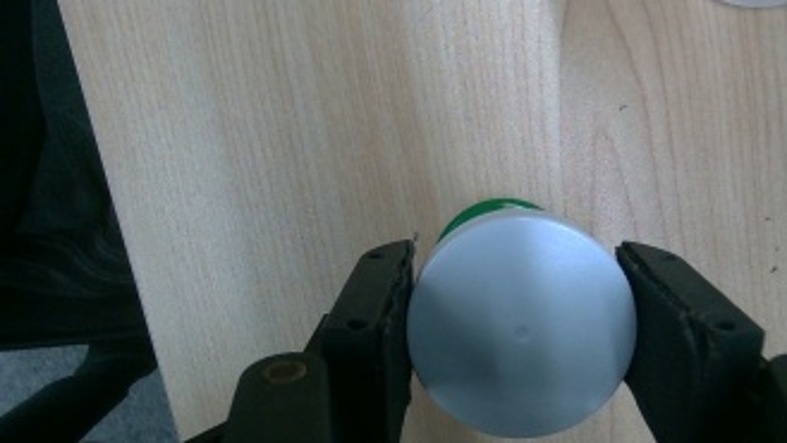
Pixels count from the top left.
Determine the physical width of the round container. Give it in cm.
3.8
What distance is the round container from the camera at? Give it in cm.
8.5
